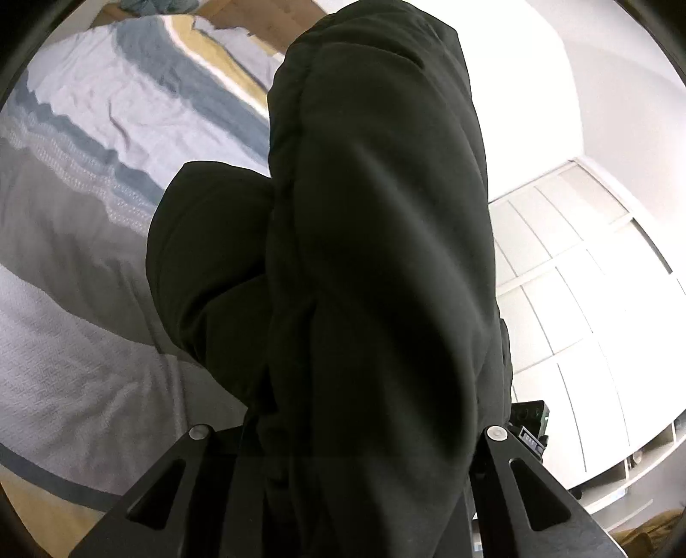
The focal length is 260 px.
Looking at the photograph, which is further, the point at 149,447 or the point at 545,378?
the point at 545,378

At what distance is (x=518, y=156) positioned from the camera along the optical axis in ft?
4.83

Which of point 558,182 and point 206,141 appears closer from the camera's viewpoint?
point 206,141

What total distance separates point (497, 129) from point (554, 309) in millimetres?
1212

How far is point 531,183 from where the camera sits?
1.61 metres

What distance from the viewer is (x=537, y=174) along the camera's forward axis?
1569 millimetres

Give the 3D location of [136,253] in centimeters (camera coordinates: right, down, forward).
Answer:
(-27.4, -5.2, 26.3)

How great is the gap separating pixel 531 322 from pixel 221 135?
166.9cm

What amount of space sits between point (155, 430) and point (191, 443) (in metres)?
0.18

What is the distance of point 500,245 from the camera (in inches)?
63.05

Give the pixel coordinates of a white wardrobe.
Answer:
(579, 279)

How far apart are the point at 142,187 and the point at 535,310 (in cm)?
175.0

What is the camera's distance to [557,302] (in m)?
1.20

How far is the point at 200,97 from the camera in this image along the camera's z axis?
0.49 meters

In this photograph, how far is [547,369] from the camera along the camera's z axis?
3.627 feet

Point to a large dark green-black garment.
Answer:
(369, 257)

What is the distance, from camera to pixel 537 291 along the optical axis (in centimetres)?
131.1

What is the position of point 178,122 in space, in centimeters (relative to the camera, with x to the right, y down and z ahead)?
(-36.4, -36.6, 39.6)

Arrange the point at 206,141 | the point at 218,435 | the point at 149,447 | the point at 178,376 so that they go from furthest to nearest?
1. the point at 206,141
2. the point at 178,376
3. the point at 149,447
4. the point at 218,435
